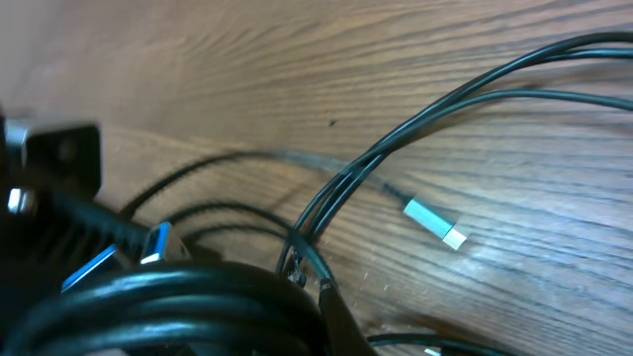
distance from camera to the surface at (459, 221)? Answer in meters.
Roughly 0.167 meters.
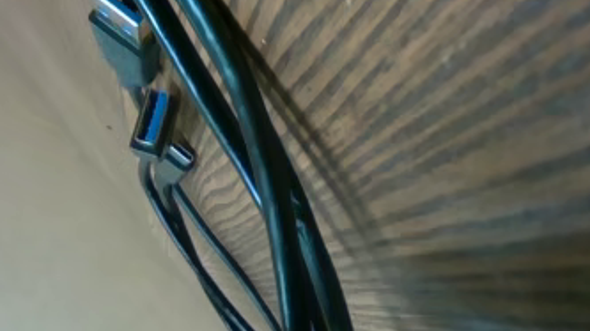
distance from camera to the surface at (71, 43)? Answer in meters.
Roughly 0.246 meters.
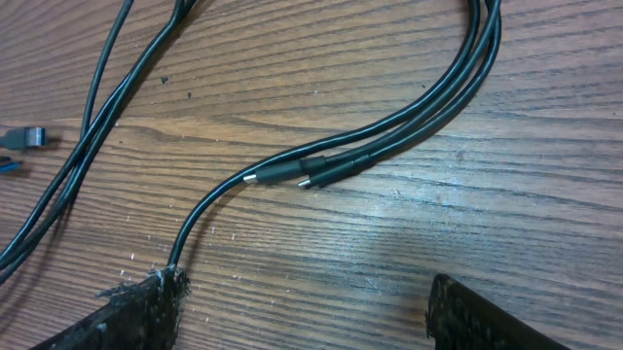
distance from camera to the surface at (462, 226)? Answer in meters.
Roughly 0.135 meters.
